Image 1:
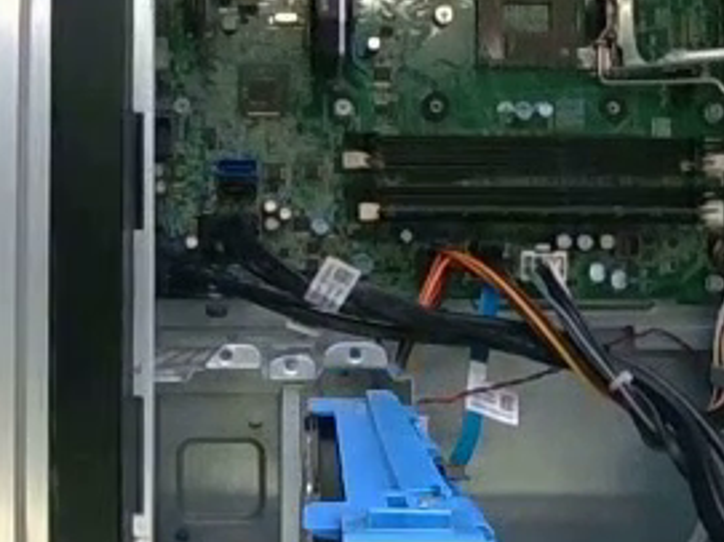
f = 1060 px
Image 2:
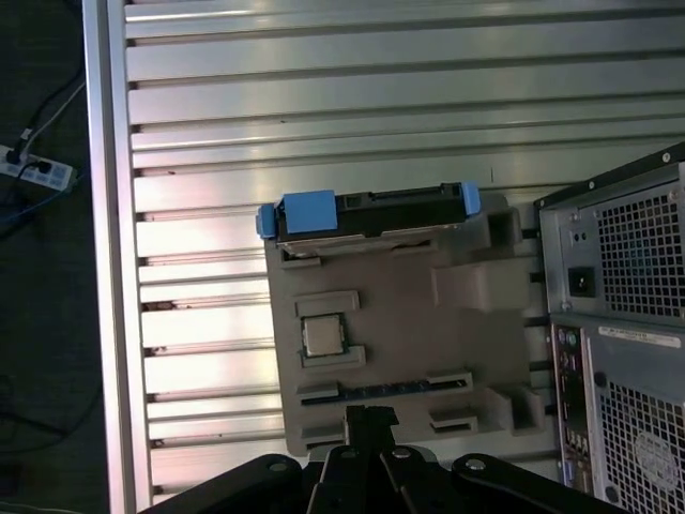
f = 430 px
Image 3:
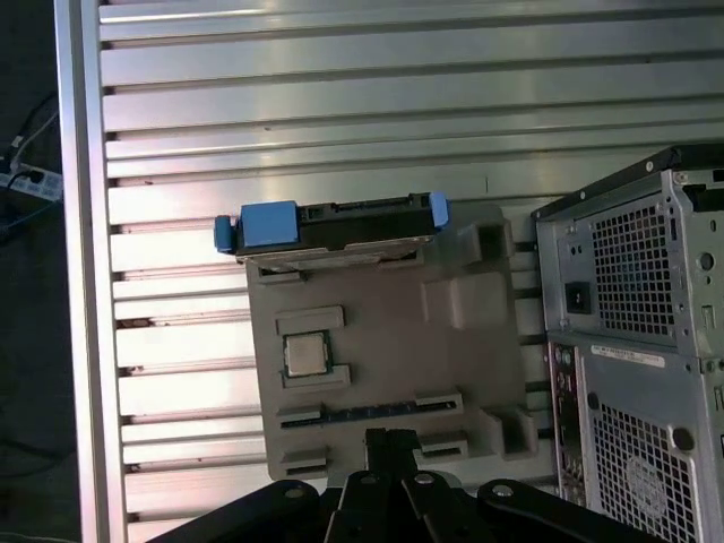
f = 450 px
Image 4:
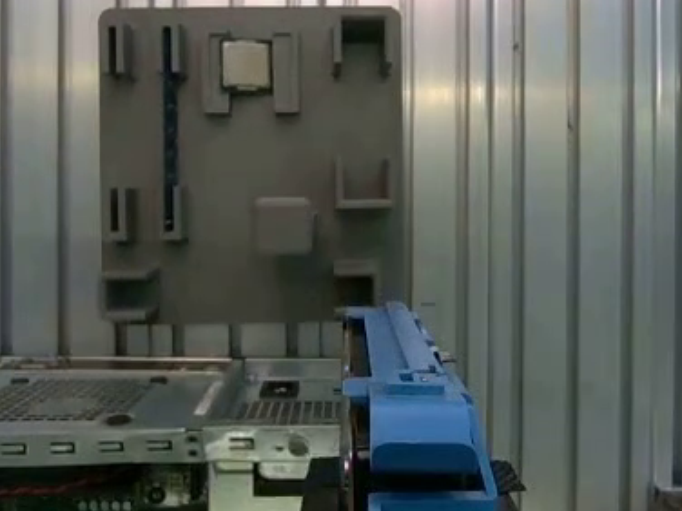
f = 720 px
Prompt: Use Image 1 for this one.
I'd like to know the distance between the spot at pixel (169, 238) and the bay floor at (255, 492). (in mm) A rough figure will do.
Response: 115mm

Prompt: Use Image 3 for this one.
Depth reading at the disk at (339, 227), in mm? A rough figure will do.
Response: 224mm

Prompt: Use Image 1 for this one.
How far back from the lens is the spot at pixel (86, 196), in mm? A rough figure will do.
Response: 277mm

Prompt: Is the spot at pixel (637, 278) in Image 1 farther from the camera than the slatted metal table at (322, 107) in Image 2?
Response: Yes

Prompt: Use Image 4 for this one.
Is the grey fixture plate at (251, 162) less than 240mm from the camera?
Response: No

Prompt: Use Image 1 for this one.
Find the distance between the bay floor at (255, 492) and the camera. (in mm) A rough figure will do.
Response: 451mm

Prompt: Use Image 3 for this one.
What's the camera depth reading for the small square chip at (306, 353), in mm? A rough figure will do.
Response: 357mm

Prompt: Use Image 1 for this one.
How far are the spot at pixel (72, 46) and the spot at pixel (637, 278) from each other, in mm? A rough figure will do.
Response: 265mm

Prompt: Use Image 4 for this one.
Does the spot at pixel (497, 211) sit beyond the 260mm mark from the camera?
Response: Yes

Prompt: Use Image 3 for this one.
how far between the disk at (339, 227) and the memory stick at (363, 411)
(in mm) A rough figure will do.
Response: 188mm

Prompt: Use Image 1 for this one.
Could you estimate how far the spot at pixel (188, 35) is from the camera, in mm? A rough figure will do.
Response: 434mm

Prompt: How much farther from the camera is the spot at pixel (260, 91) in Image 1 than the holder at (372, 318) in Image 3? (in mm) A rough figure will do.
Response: 68mm

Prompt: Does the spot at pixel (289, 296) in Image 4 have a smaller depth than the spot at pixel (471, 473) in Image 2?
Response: No

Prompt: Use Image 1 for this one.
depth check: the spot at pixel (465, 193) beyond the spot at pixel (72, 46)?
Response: Yes

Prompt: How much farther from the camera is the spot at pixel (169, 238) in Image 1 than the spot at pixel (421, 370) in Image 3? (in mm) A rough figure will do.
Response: 60mm

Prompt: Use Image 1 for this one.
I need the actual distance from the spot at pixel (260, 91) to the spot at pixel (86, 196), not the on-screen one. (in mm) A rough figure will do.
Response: 171mm

